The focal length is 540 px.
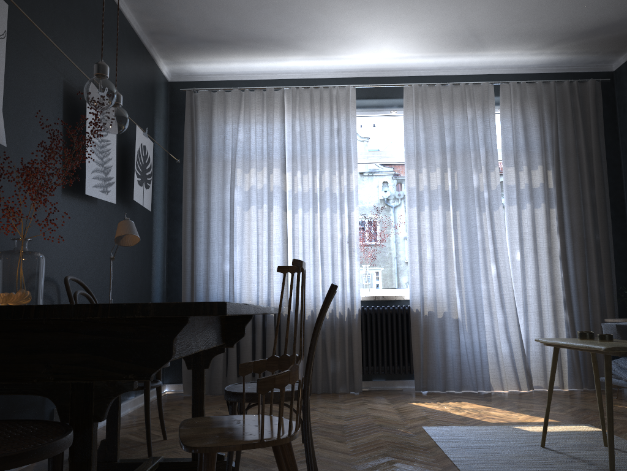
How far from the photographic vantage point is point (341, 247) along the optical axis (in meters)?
4.85

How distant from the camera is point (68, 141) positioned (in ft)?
10.3

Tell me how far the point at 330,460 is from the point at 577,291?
3.22 meters

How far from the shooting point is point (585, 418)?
11.3ft

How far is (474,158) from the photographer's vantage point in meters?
4.94

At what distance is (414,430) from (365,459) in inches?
27.6

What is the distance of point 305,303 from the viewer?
478 centimetres

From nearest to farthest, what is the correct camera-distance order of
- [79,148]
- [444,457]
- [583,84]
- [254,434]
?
1. [254,434]
2. [79,148]
3. [444,457]
4. [583,84]

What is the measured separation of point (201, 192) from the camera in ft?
16.4

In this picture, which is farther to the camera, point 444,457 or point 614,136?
point 614,136

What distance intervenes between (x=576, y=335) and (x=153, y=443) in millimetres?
3606

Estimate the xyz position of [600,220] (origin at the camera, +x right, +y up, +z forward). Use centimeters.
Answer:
(256, 21, 483)

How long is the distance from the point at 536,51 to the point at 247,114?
2693mm

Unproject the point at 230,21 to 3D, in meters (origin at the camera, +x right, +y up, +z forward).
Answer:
(-0.66, 1.77, 4.31)

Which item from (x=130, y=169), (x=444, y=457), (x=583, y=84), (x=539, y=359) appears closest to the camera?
(x=444, y=457)

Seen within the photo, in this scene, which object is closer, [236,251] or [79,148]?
[79,148]

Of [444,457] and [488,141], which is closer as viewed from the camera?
[444,457]

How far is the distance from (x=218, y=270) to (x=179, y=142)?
1.33 m

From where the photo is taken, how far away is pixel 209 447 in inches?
52.9

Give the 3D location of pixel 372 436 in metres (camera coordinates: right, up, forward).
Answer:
(0.33, -1.08, 3.06)

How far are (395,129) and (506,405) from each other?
9.15ft

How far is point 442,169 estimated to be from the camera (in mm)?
4917

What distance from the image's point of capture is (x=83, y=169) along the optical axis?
334 cm
